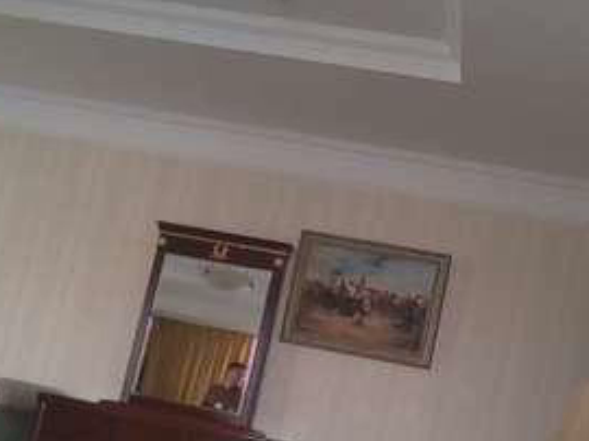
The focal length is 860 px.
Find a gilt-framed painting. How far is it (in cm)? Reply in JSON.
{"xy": [367, 298], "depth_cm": 444.9}
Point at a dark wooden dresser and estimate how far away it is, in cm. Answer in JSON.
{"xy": [79, 435], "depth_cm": 401.4}
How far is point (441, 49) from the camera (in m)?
3.53
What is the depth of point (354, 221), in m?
4.52
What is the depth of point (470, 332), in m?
4.38
